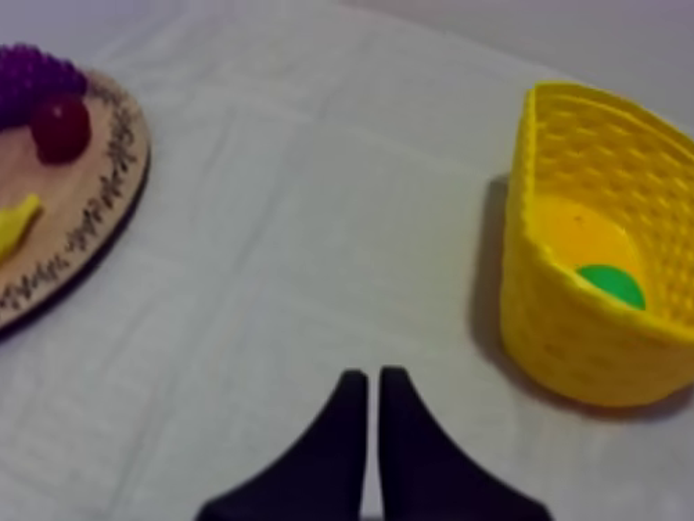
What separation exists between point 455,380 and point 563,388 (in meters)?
0.064

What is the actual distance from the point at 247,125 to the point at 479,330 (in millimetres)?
237

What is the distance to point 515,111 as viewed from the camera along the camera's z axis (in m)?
0.505

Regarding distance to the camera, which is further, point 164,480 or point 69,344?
point 69,344

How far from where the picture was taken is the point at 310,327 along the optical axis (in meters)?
0.307

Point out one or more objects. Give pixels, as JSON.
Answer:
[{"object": "pear", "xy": [611, 286]}]

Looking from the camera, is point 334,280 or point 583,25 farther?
point 583,25

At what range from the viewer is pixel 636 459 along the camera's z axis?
27.9 cm

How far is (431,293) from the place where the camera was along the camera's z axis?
13.29 inches

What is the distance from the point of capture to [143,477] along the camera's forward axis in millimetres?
233

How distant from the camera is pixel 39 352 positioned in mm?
262

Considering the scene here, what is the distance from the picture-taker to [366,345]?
305mm

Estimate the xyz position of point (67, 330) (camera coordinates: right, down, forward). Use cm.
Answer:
(-15.9, 3.9, 27.4)

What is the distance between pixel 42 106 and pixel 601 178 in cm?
43.5

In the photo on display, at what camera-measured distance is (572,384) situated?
11.04 inches

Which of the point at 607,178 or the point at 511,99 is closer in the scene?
the point at 607,178

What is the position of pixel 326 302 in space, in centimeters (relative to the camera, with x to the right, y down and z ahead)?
(-1.2, 2.5, 31.9)

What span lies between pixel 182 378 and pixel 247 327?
4.8 cm
